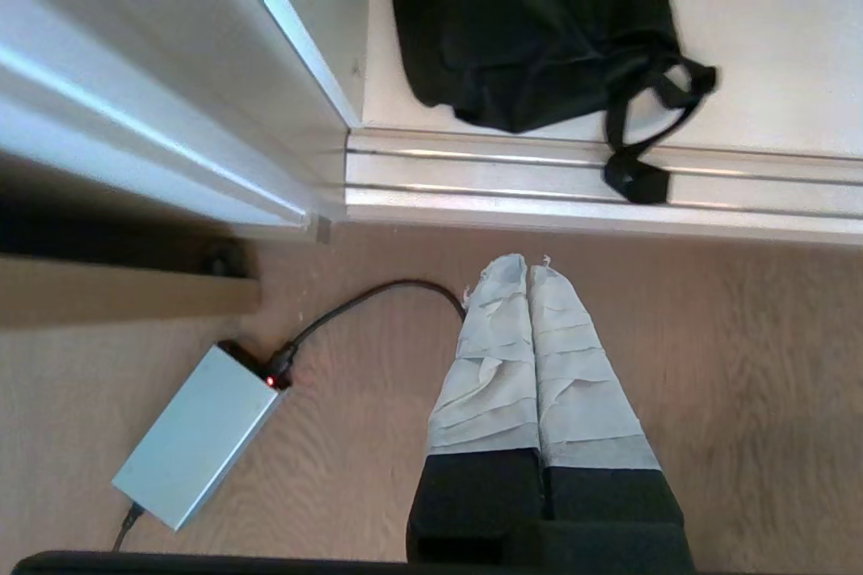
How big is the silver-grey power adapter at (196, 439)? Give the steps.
Real size ~ 22.3 cm
Edge pixels: (145, 509), (251, 366)
Size in the image = sqrt((251 - 145)**2 + (509 - 366)**2) = 178 px
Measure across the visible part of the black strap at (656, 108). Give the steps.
Real size ~ 16.9 cm
Edge pixels: (621, 193), (679, 55)
Size in the image = sqrt((679 - 621)**2 + (193 - 55)**2) = 150 px
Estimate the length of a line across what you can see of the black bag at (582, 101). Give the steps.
Real size ~ 32.5 cm
Edge pixels: (421, 101), (700, 101)
Size in the image = 700 - 421 = 279 px
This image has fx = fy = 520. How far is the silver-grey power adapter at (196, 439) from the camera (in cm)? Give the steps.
Depth = focal length * real size / size in the image = 520 * 22.3 / 178 = 65.1 cm
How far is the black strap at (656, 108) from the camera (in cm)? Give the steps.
Depth = focal length * real size / size in the image = 520 * 16.9 / 150 = 58.6 cm
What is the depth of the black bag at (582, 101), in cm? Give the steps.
Depth = focal length * real size / size in the image = 520 * 32.5 / 279 = 60.6 cm
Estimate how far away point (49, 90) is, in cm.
24.0
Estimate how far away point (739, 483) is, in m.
0.721
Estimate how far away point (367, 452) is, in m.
0.709
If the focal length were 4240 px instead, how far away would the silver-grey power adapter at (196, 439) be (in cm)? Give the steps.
Depth = focal length * real size / size in the image = 4240 * 22.3 / 178 = 531.2 cm
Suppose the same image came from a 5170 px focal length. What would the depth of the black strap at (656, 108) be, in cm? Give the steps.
Depth = focal length * real size / size in the image = 5170 * 16.9 / 150 = 582.5 cm
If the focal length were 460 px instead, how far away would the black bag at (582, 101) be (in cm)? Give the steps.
Depth = focal length * real size / size in the image = 460 * 32.5 / 279 = 53.6 cm
